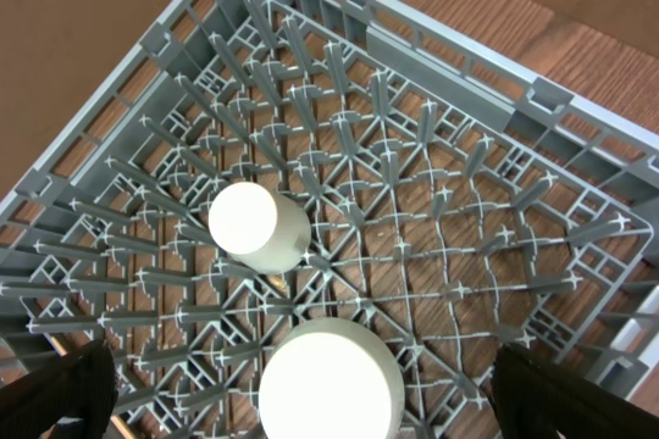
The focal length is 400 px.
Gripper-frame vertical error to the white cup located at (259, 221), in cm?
down by 5.7
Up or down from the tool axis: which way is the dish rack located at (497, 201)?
down
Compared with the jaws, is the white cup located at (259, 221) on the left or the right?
left
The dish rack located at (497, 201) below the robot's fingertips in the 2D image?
no
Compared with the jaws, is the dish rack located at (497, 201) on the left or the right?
right
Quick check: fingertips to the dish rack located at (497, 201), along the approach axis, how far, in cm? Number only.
27.3
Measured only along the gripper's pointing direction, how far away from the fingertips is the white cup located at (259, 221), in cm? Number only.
20.4
